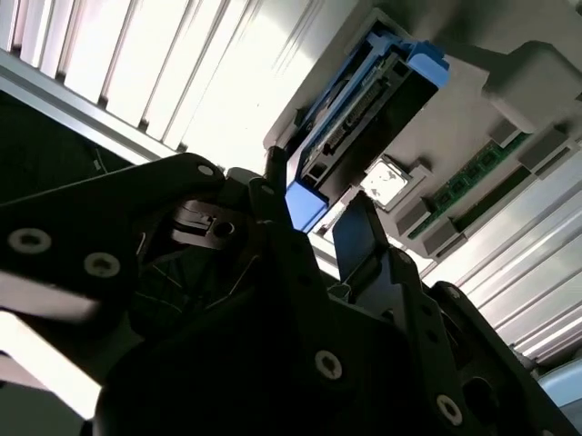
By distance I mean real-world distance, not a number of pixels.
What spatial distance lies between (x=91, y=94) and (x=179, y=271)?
1.005 meters

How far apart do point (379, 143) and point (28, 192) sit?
1.585m

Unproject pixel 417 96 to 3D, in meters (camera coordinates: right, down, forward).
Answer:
(0.052, -0.049, 0.146)

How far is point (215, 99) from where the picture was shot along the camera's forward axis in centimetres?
31.1

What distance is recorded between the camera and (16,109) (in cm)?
120.0

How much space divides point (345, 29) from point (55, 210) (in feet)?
0.855

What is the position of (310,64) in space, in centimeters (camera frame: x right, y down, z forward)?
(1.7, -12.3, 28.9)

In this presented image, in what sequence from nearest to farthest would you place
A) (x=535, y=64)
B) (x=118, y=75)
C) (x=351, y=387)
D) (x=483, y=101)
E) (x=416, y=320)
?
(x=351, y=387)
(x=416, y=320)
(x=535, y=64)
(x=483, y=101)
(x=118, y=75)

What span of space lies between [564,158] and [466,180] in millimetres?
71

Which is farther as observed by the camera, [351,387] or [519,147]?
[519,147]

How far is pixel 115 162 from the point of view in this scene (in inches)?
49.64

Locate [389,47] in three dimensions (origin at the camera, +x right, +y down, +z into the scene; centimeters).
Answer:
(4.4, -7.5, 15.8)

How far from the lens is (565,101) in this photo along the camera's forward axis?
0.151 metres

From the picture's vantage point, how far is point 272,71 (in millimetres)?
295

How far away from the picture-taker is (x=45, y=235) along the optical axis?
0.216ft

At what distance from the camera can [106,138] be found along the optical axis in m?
0.334

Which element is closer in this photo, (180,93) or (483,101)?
(483,101)

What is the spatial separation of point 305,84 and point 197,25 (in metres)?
0.096

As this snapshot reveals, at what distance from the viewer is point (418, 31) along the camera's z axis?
0.263 metres

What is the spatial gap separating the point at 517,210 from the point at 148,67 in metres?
0.359

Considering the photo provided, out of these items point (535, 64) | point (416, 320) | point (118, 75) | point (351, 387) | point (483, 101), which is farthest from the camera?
point (118, 75)

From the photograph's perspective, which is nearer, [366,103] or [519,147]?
[366,103]

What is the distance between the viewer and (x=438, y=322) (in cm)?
9.2
